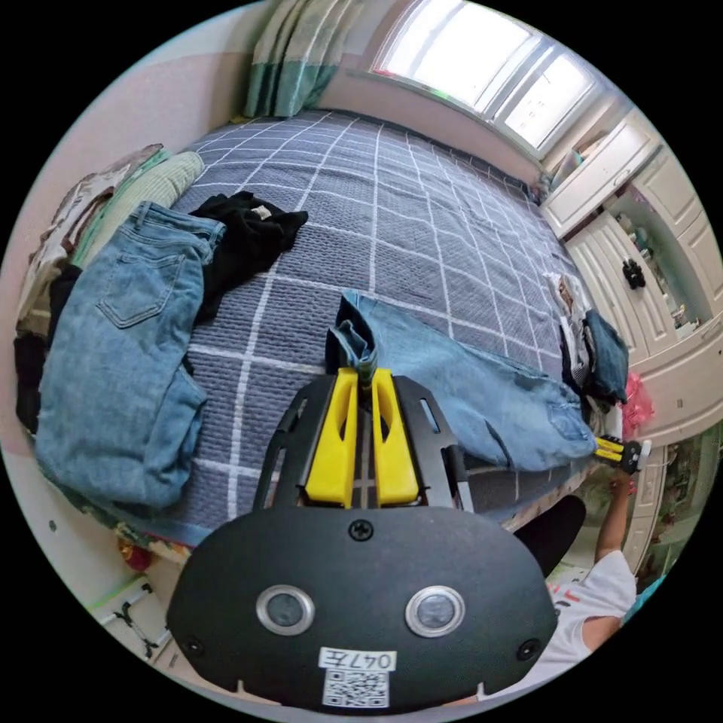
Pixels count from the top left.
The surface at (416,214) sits 50.6 cm from the camera.
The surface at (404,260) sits 42.5 cm from the camera.
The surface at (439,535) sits 4.5 cm from the camera.
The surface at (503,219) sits 75.6 cm from the camera.
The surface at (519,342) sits 48.9 cm from the camera.
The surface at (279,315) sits 30.8 cm from the camera.
